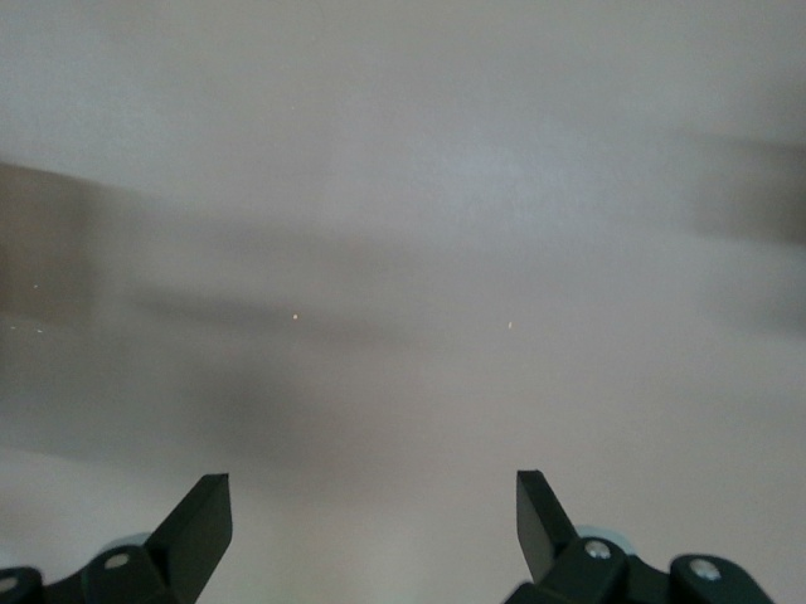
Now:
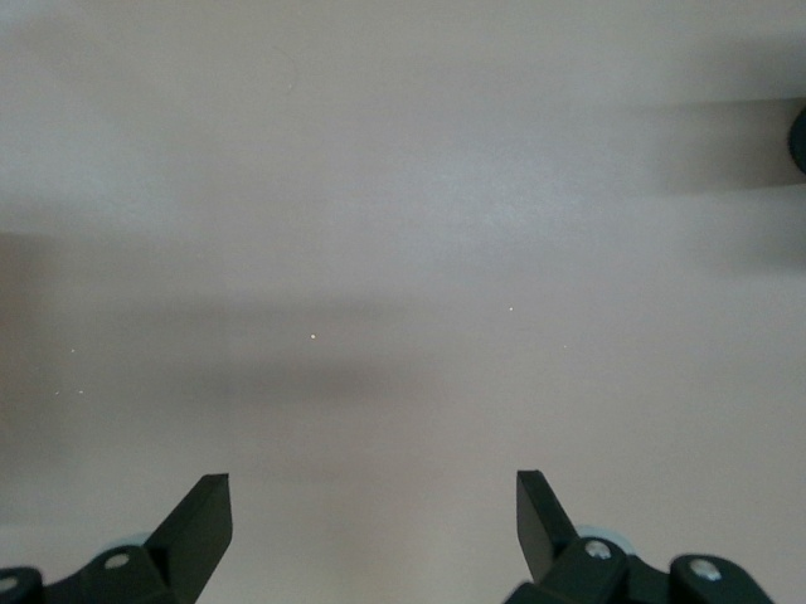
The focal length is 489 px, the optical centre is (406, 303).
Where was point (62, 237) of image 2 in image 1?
[37, 160]
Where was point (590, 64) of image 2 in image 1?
[649, 74]
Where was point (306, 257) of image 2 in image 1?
[301, 230]
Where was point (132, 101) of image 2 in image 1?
[134, 20]
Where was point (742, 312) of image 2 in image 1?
[750, 372]
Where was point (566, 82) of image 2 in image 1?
[619, 89]
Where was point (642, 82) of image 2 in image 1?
[703, 105]
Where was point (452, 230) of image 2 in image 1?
[463, 230]
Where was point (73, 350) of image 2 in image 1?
[35, 285]
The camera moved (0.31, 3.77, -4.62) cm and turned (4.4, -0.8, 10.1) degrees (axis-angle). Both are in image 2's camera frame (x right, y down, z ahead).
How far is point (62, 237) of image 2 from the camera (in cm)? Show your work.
In image 1: (37, 160)
Lens distortion: small
Without the rotation = (37, 160) rotated by (-4.4, 0.8, -10.1) degrees = (37, 265)
Parallax in y = 265 - 237 = 28 px
Pixels from centre = 265 - 303 = -38 px
Depth = (focal length * move down - pixels from centre * move ahead) / parallax = (489 * 3.77 - (-38) * (-4.62)) / 28 = (1843.53 - 175.56) / 28 = 1667.97 / 28 = 59.6 cm
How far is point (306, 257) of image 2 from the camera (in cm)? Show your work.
In image 1: (301, 230)
Lens distortion: small
Without the rotation = (301, 230) rotated by (-4.4, 0.8, -10.1) degrees = (301, 287)
Parallax in y = 287 - 257 = 30 px
Pixels from centre = 287 - 303 = -16 px
Depth = (focal length * move down - pixels from centre * move ahead) / parallax = (489 * 3.77 - (-16) * (-4.62)) / 30 = (1843.53 - 73.92) / 30 = 1769.61 / 30 = 59.0 cm
